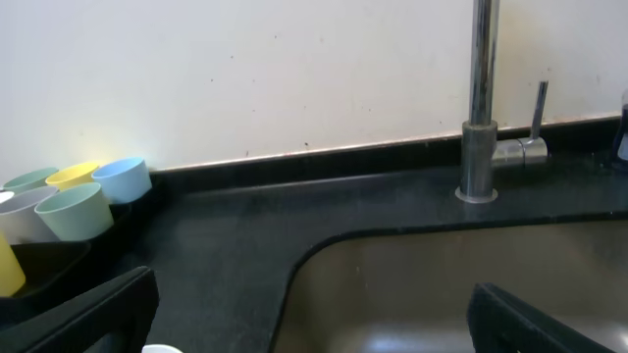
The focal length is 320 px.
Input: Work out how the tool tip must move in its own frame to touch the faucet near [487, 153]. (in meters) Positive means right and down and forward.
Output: (0.194, 0.071, 0.271)
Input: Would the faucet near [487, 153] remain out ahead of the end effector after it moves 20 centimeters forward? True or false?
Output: true
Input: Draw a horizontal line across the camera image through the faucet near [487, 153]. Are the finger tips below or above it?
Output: below
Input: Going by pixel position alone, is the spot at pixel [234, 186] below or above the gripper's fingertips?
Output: above
